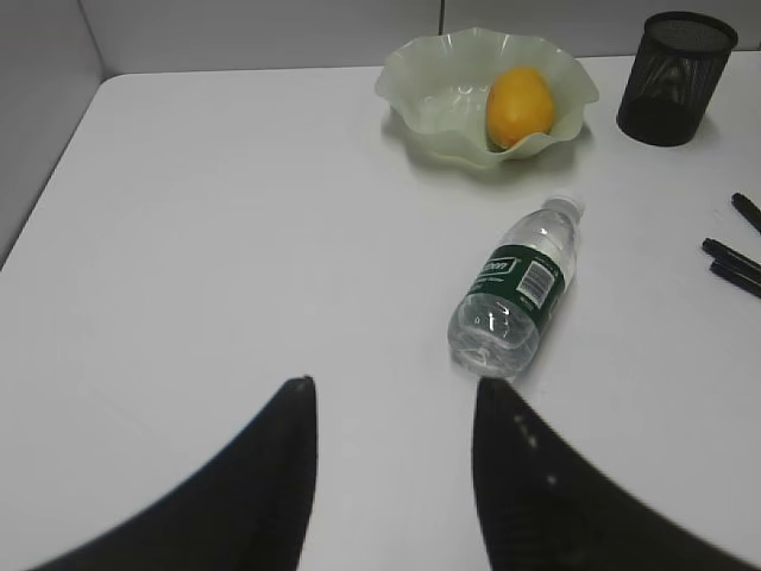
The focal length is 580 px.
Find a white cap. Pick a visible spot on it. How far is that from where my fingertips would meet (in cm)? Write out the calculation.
Where the fingertips would meet: pixel (393, 437), depth ≈ 12.0 cm
White cap: pixel (561, 202), depth ≈ 49.1 cm
Ahead = object depth − fingertip depth = 49.1 − 12.0 = 37.1 cm
Right of the fingertips ≈ 14.9 cm
Down from the fingertips ≈ -8.7 cm
Straight-line distance = √(ahead² + right² + down²) = √(37.1² + 14.9² + (-8.7)²) = 40.9 cm
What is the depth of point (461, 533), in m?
0.33
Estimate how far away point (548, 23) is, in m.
0.68
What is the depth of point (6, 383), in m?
0.40
